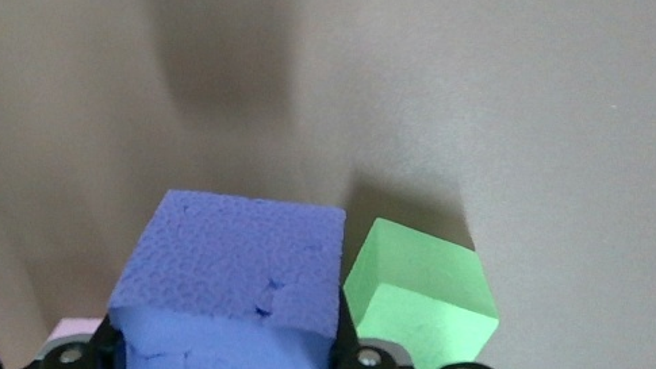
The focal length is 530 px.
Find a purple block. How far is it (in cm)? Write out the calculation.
Location: (225, 300)
Opposite edges: (110, 317), (336, 331)
Apparent span = sqrt((336 - 110)^2 + (331 - 317)^2) = 226 px
Physical span: about 5.4 cm
Distance = focal length * physical span / apparent span = 530 * 5.4 / 226 = 12.7 cm
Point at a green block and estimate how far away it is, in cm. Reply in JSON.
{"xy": [417, 292], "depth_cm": 24.1}
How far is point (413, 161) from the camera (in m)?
0.28
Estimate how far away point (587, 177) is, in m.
0.27
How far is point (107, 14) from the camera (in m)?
0.28
